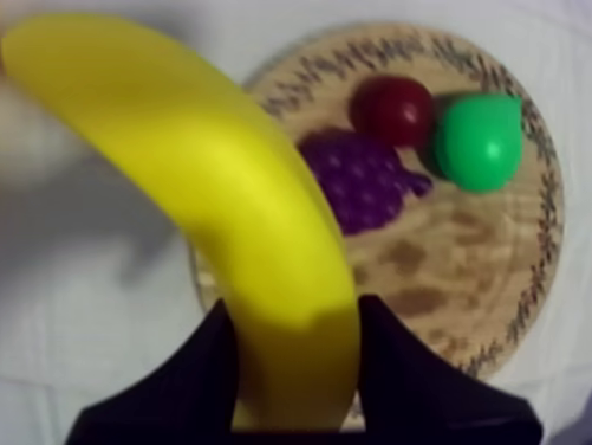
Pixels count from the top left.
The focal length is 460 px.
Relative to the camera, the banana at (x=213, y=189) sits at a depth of 0.096 meters.
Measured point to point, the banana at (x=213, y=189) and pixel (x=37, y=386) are 0.331 meters apart.
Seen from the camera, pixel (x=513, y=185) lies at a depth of 0.377 meters.
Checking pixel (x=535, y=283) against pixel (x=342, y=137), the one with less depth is pixel (x=342, y=137).
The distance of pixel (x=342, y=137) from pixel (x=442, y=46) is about 0.121 meters.
